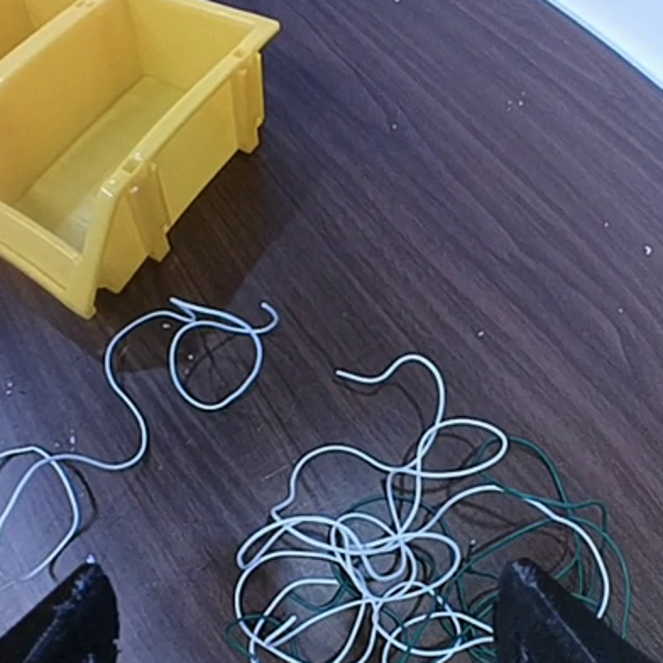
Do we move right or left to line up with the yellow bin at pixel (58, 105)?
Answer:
left
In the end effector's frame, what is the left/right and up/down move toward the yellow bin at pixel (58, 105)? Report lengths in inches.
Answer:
5.8 left, 2.5 up
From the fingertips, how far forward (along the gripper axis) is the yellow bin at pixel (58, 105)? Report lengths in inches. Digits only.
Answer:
10.6
